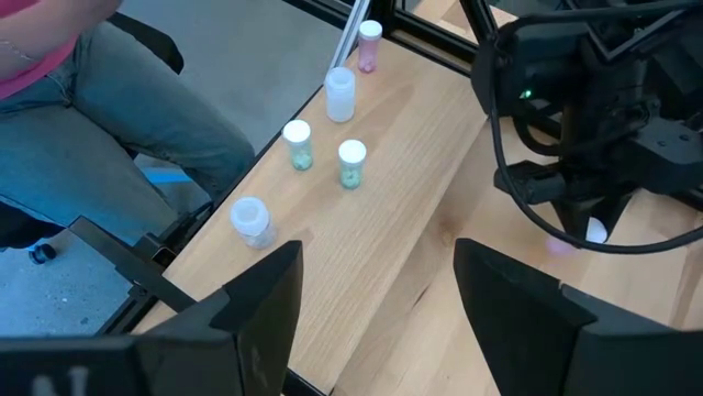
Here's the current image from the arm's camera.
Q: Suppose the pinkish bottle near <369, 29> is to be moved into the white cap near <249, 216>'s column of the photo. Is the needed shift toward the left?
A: yes
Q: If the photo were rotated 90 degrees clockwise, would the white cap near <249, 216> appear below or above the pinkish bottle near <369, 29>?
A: above
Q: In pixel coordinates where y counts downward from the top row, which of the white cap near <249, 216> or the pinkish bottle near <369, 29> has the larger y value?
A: the white cap
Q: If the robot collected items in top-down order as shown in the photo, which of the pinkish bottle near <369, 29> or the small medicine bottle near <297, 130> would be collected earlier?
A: the pinkish bottle
